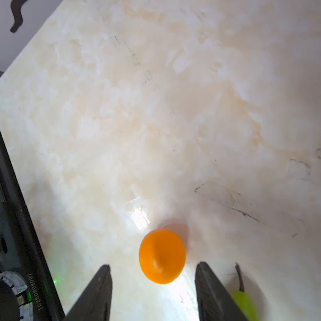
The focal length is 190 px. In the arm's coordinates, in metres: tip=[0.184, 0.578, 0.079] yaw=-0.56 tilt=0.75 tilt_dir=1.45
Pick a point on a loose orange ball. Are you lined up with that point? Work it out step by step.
Loose orange ball: at (161, 255)
Going straight down, the gripper lands at: (172, 255)
Error right in the image: about -0.006 m
Error up in the image: about 0.000 m
Image right, in the arm's axes = (cos(yaw), sin(yaw)) = (cos(-0.56), sin(-0.56)) = (0.847, -0.531)
Image up, in the arm's axes = (-sin(yaw), cos(yaw)) = (0.531, 0.847)
Move = error right * image right + error up * image up = -0.006 * (0.847, -0.531) + 0.000 * (0.531, 0.847) = (-0.005, 0.003) m
Target = tip + move = (0.184, 0.578) + (-0.005, 0.003) = (0.179, 0.581) m
Distance to move = sqrt((-0.005)^2 + 0.003^2) = 0.006 m
Lined up (within 0.02 m)? 0.006 < 0.02, so yes
